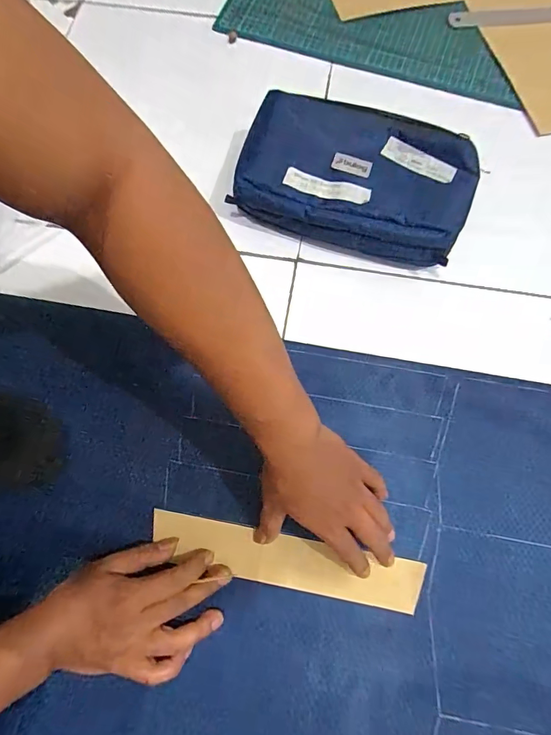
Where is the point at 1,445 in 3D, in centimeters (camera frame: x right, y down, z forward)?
(-25.9, 7.4, 39.3)

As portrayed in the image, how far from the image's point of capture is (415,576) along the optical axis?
39.6cm

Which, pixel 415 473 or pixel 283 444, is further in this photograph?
pixel 415 473

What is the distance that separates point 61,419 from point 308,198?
1.171 feet

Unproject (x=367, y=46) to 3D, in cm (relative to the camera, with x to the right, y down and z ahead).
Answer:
(13.6, -47.6, 61.6)

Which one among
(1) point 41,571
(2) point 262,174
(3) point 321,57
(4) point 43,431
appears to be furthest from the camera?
(3) point 321,57

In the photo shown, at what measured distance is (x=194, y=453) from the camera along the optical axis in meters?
0.441

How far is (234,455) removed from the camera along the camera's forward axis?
0.440 m

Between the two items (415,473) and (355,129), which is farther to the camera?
(355,129)

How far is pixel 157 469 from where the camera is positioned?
432 mm

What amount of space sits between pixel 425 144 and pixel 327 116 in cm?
11.8

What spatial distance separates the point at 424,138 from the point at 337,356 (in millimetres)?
273

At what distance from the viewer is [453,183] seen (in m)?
0.473

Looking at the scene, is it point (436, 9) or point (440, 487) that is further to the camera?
point (436, 9)

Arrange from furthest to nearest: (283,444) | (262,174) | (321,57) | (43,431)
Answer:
1. (321,57)
2. (262,174)
3. (43,431)
4. (283,444)

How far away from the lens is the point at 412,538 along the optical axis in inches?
16.40

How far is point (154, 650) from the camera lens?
1.181 ft

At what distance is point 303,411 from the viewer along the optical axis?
316 millimetres

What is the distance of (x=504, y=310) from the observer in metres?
0.496

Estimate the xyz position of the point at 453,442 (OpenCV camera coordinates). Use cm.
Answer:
(19.0, 8.0, 44.3)

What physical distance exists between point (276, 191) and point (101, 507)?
0.383 meters

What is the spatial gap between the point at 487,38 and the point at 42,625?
904 mm

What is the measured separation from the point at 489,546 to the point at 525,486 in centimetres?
7.3
